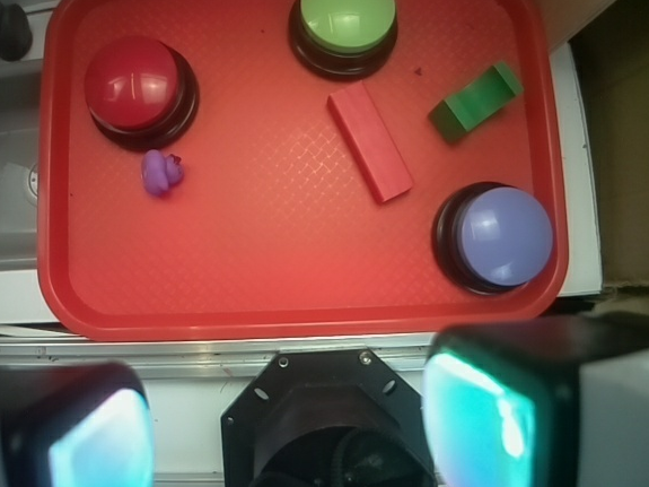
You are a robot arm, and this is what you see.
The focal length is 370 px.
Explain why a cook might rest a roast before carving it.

Resting helps the meat hold on to its juices when it is cut.

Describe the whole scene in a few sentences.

A red plastic tray with rounded corners lies on a light surface, holding red, green and blue-purple dome buttons on dark bases, a long red block, a green block and a small purple toy. Part of a grey sink-like basin shows at the left edge. Black gripper parts, two of them with bright bluish-green or pale faces, fill the bottom of the view.

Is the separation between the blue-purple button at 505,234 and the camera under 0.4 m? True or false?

true

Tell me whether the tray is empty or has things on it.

It has things on it.

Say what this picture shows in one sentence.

A red tray seen from above holds three dome-shaped push buttons, two blocks and a small purple figure.

